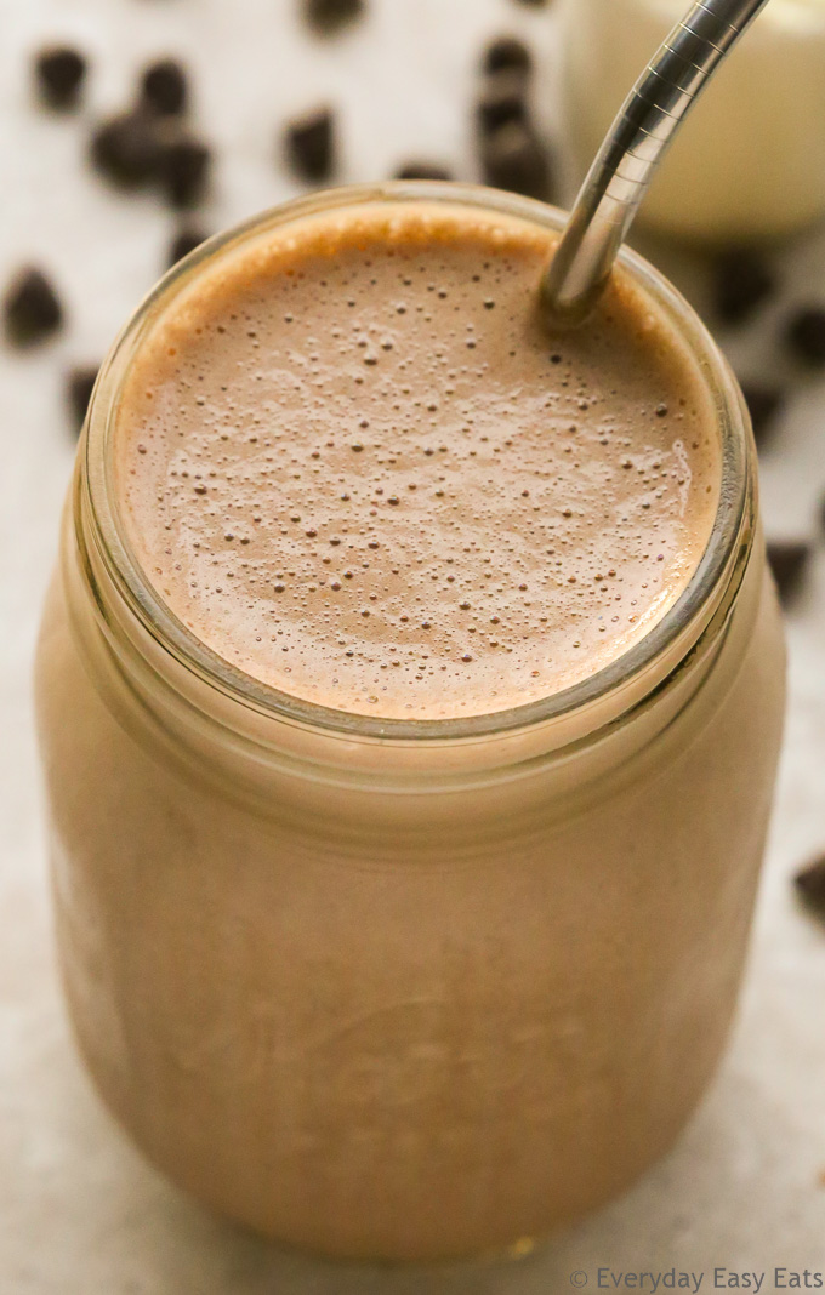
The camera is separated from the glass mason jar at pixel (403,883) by 10.3 inches.
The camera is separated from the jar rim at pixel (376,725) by 9.7 inches.
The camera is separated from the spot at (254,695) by 9.8 inches.
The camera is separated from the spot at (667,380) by 10.9 inches.
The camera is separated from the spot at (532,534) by 10.5 inches.
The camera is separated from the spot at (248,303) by 11.2 inches.
